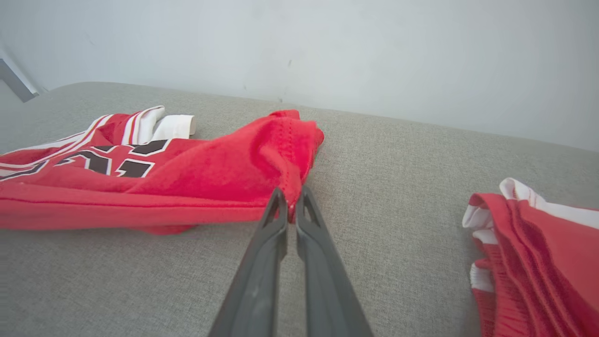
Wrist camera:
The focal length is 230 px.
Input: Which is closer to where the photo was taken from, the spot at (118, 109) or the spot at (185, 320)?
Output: the spot at (185, 320)
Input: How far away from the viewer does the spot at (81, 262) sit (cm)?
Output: 17.1 centimetres
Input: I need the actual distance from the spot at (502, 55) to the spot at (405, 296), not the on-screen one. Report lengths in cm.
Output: 39.8 centimetres
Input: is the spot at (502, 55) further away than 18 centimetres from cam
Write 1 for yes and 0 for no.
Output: 1
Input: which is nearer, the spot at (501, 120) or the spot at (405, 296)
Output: the spot at (405, 296)
